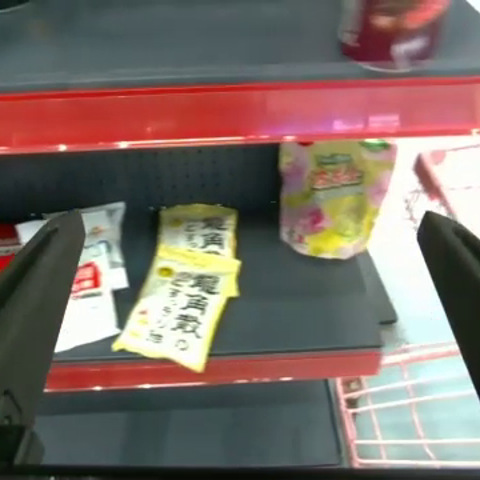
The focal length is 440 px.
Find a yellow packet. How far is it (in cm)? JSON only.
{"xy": [190, 288], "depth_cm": 65.5}
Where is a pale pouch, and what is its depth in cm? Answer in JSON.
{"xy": [336, 194], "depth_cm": 66.0}
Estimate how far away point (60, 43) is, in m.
0.34
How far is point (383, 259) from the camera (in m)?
1.29
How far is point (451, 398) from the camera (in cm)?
101.6
